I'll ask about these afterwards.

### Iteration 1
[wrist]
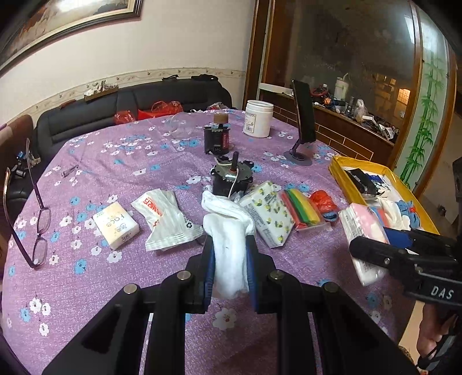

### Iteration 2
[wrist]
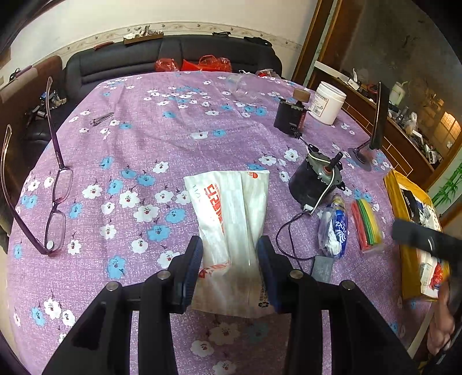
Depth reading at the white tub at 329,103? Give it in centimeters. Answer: In camera coordinates, the white tub at 329,103 has a depth of 36.9 cm.
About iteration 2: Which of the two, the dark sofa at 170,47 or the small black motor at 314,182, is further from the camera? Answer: Comparing the dark sofa at 170,47 with the small black motor at 314,182, the object at greater depth is the dark sofa.
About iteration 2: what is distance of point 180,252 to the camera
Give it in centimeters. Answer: Point 180,252 has a depth from the camera of 15.7 cm.
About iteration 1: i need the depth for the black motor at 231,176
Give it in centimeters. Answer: Measured from the camera, the black motor at 231,176 is 24.5 cm away.
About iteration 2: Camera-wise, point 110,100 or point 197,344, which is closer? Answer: Of point 110,100 and point 197,344, the shallower in depth is point 197,344.
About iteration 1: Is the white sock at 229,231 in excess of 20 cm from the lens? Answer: no
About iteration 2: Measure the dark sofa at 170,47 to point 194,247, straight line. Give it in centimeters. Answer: Between the dark sofa at 170,47 and point 194,247, the distance is 140.6 cm.
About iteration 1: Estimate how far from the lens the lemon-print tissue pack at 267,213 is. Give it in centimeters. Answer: The range from the camera to the lemon-print tissue pack at 267,213 is 20.3 cm.
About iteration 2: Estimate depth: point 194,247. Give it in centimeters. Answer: Seen from the camera, point 194,247 lies at a depth of 10.4 cm.
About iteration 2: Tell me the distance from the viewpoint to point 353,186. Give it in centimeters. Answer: From where the picture was taken, point 353,186 is about 27.5 cm away.
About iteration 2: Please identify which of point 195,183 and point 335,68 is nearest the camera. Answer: In the comparison between point 195,183 and point 335,68, the closer to the camera is point 195,183.
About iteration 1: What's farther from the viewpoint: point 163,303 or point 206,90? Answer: Of point 163,303 and point 206,90, the more remote from the camera is point 206,90.
